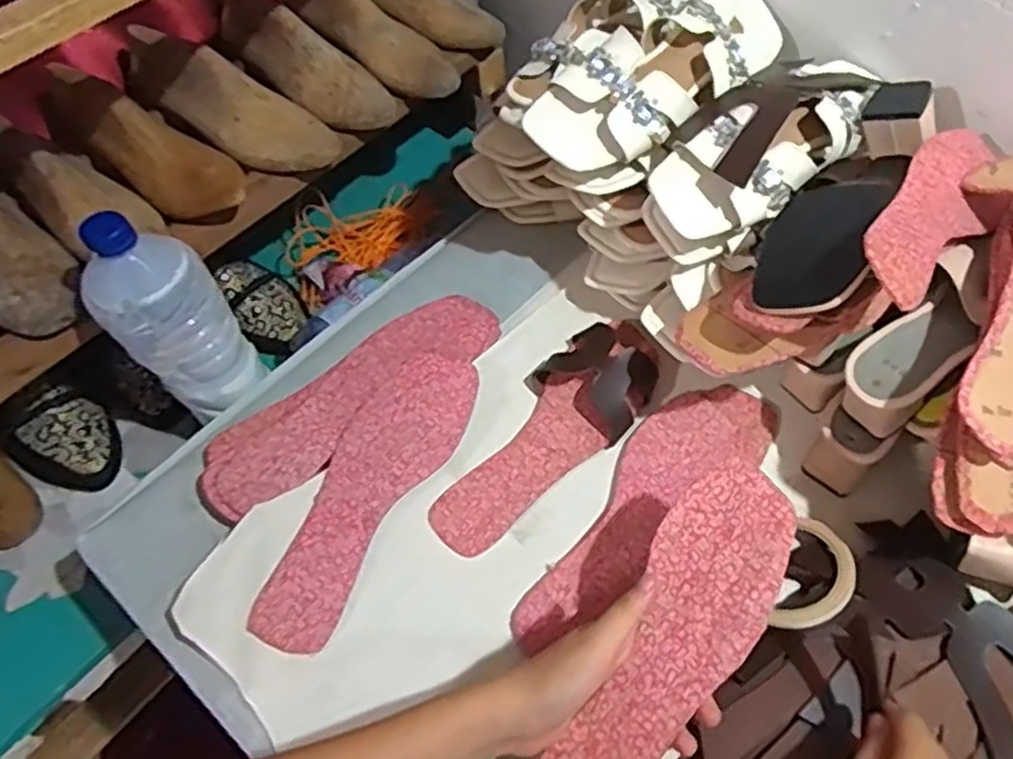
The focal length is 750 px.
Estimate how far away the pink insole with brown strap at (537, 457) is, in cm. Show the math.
Edges: (646, 336), (442, 542)
Physical span ~ 24.3 cm
Span in the image = sqrt((646 - 442)**2 + (542 - 336)**2) = 290 px
Distance = focal length * physical span / span in the image = 750 * 24.3 / 290 = 62.8 cm
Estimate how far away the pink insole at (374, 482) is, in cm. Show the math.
Edges: (457, 360), (265, 643)
Physical span ~ 26.7 cm
Span in the image = sqrt((457 - 265)**2 + (643 - 360)**2) = 342 px
Distance = focal length * physical span / span in the image = 750 * 26.7 / 342 = 58.6 cm
